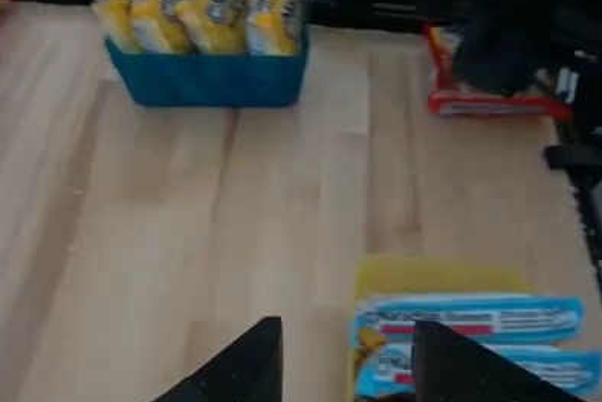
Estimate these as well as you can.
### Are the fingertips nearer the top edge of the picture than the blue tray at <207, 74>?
Nope.

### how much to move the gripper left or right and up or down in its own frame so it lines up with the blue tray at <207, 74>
10.6 cm to the left, 6.0 cm up.

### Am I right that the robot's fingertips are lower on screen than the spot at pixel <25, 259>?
Yep.

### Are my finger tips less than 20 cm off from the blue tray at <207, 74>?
Nope.

